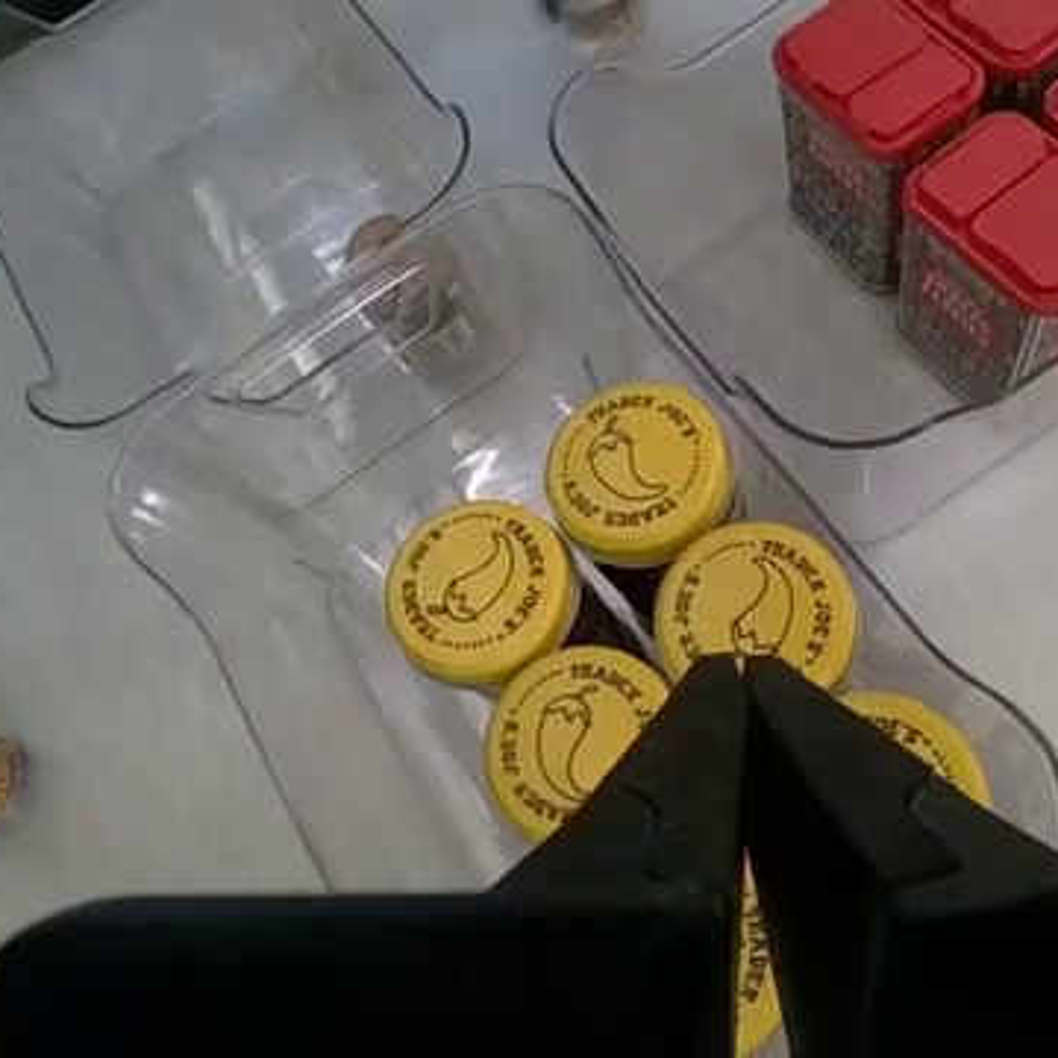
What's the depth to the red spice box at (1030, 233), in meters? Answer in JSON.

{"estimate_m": 0.284}

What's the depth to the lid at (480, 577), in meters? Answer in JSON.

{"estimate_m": 0.250}

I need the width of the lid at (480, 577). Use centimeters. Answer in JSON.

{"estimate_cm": 4.9}

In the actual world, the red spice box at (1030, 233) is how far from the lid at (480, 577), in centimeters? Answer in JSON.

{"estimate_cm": 19.0}

